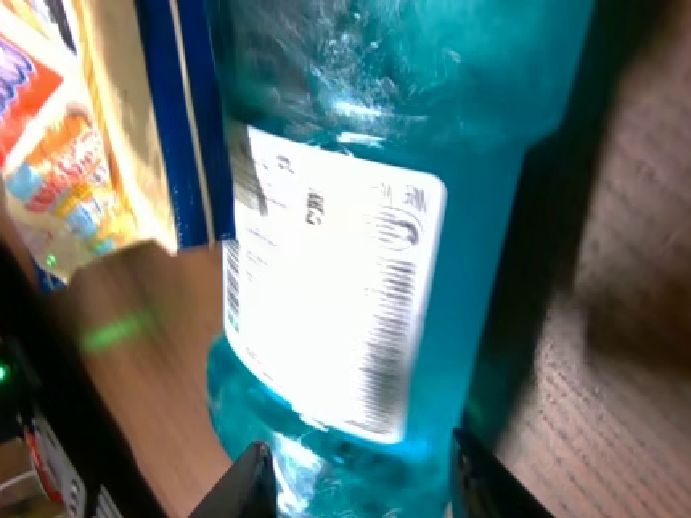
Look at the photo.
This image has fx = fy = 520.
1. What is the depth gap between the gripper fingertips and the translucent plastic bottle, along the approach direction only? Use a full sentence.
The approach-axis offset between the TCP and the translucent plastic bottle is 1 centimetre.
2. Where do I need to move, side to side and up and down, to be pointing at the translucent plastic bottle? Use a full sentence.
In the wrist camera view, aligning the jaws with the translucent plastic bottle takes a move of 1 centimetre to the right and 6 centimetres up.
